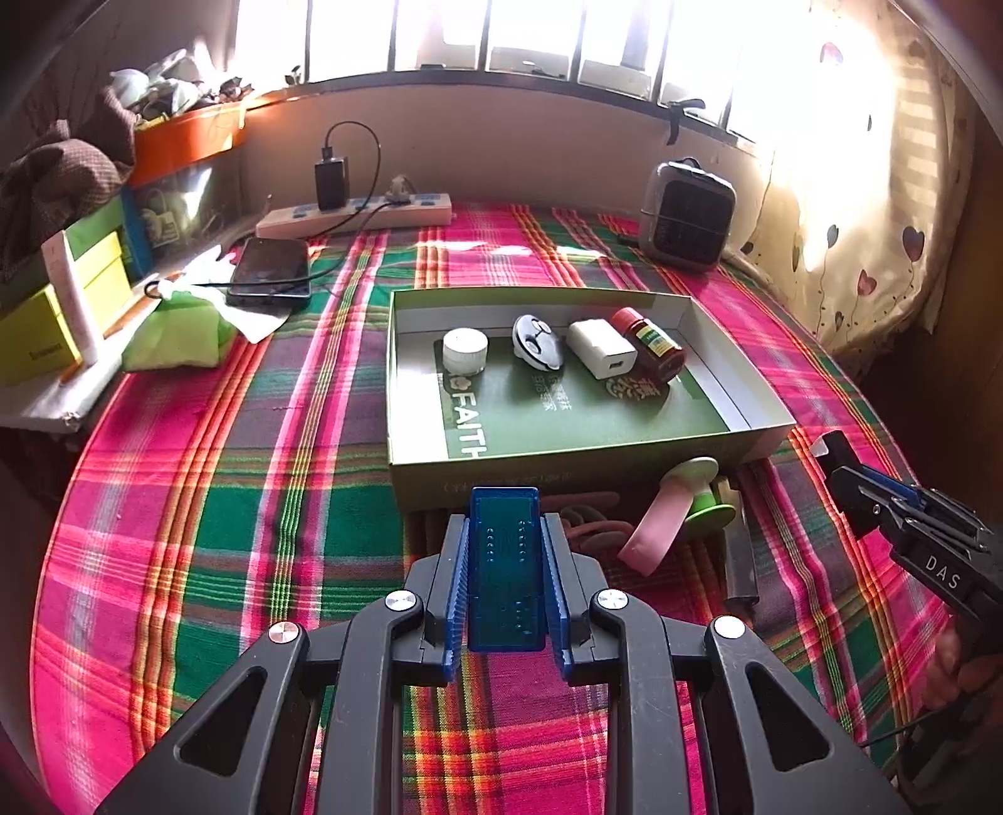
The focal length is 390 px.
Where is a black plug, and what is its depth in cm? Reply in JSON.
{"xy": [329, 171], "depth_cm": 35.9}
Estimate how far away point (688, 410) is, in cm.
23.8
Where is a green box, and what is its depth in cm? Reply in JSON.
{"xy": [565, 431], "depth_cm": 21.2}
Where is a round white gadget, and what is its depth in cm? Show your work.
Position in the image: (464, 346)
Opposite edges: (442, 351), (486, 351)
Span in the image = 486 - 442 = 44 px
Real span: about 2.6 cm
Depth = focal length * real span / span in the image = 390 * 2.6 / 44 = 23.0 cm
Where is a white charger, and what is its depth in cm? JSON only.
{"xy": [597, 343], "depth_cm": 23.9}
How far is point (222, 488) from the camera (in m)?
0.164
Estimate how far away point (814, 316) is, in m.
0.472
